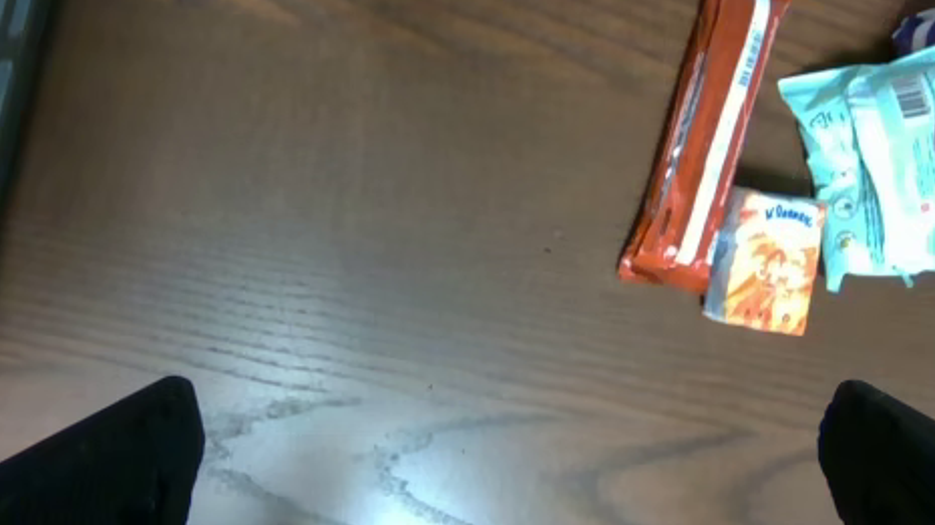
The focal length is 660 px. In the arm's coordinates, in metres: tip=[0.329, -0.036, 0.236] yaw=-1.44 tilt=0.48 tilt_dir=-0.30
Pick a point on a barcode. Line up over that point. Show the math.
Barcode: pixel (907, 85)
Spot straight below the gripper: (401, 239)
Error right in the image ≈ 0.258 m
Error up in the image ≈ 0.083 m
Image right, in the arm's axes = (cos(yaw), sin(yaw)) = (cos(-1.44), sin(-1.44)) = (0.130, -0.991)
Image up, in the arm's axes = (-sin(yaw), cos(yaw)) = (0.991, 0.130)
Move = error right × image right + error up × image up = 0.258 × (0.130, -0.991) + 0.083 × (0.991, 0.130) = (0.116, -0.245) m
New position = tip + move = (0.329, -0.036) + (0.116, -0.245) = (0.445, -0.281) m
Distance to move = √(0.116² + (-0.245)²) = 0.271 m
Lined up before the move (within 0.02 m)? 0.271 ≥ 0.02, so no
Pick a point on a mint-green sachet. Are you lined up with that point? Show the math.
Mint-green sachet: pixel (867, 105)
Spot straight below the gripper: (401, 239)
Error right in the image ≈ 0.240 m
Error up in the image ≈ 0.072 m
Image right, in the arm's axes = (cos(yaw), sin(yaw)) = (cos(-1.44), sin(-1.44)) = (0.130, -0.991)
Image up, in the arm's axes = (-sin(yaw), cos(yaw)) = (0.991, 0.130)
Move = error right × image right + error up × image up = 0.240 × (0.130, -0.991) + 0.072 × (0.991, 0.130) = (0.103, -0.228) m
New position = tip + move = (0.329, -0.036) + (0.103, -0.228) = (0.432, -0.264) m
Distance to move = √(0.103² + (-0.228)²) = 0.250 m
Lined up (within 0.02 m)? 0.250 ≥ 0.02, so no
